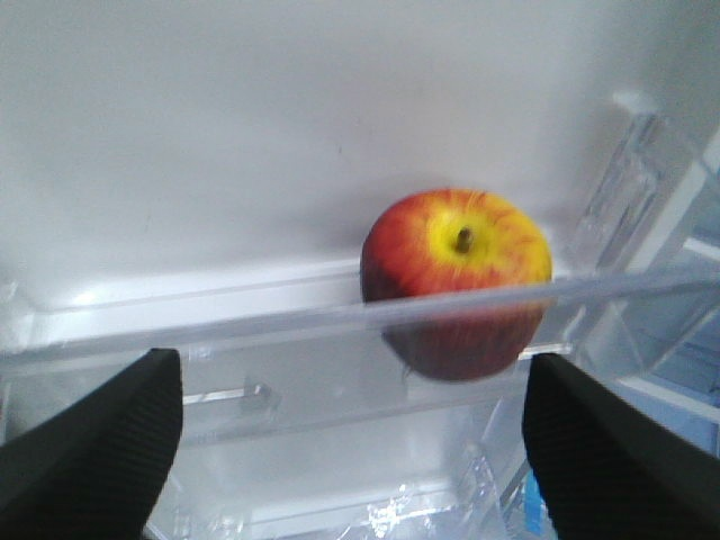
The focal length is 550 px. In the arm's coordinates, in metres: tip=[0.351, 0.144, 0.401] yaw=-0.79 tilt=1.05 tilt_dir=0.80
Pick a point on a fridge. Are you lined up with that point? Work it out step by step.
Fridge: pixel (206, 156)
Going straight down, the gripper lands at: (358, 452)
Gap right in the picture ≈ -0.061 m
Gap up in the picture ≈ 0.118 m
Picture right, in the arm's axes = (cos(yaw), sin(yaw)) = (cos(-0.79), sin(-0.79)) = (0.704, -0.710)
Picture up, in the arm's axes = (-sin(yaw), cos(yaw)) = (0.710, 0.704)
Move = gap right · picture right + gap up · picture up = -0.061 · (0.704, -0.710) + 0.118 · (0.710, 0.704) = (0.041, 0.126) m
New position = tip + move = (0.351, 0.144) + (0.041, 0.126) = (0.392, 0.270) m
Length of the move = √(0.041² + 0.126²) = 0.133 m
Lined up (within 0.02 m)? 0.133 ≥ 0.02, so no
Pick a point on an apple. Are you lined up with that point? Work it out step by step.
Apple: pixel (441, 241)
Going straight down, the gripper lands at: (358, 452)
Gap right in the picture ≈ 0.030 m
Gap up in the picture ≈ 0.076 m
Picture right, in the arm's axes = (cos(yaw), sin(yaw)) = (cos(-0.79), sin(-0.79)) = (0.704, -0.710)
Picture up, in the arm's axes = (-sin(yaw), cos(yaw)) = (0.710, 0.704)
Move = gap right · picture right + gap up · picture up = 0.030 · (0.704, -0.710) + 0.076 · (0.710, 0.704) = (0.075, 0.032) m
New position = tip + move = (0.351, 0.144) + (0.075, 0.032) = (0.426, 0.176) m
Length of the move = √(0.075² + 0.032²) = 0.082 m
Lined up (within 0.02 m)? 0.082 ≥ 0.02, so no
